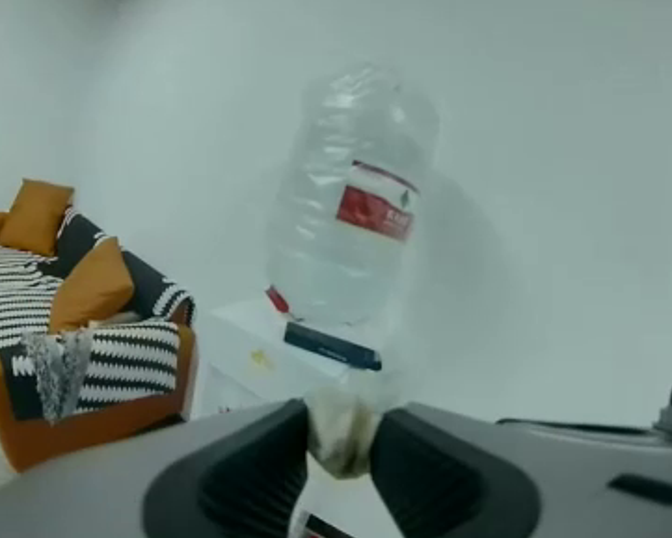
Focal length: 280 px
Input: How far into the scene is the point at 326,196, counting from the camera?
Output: 0.436 meters.
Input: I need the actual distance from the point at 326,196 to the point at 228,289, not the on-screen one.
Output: 0.609 meters.
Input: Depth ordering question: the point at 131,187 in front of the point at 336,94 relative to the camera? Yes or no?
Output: No.
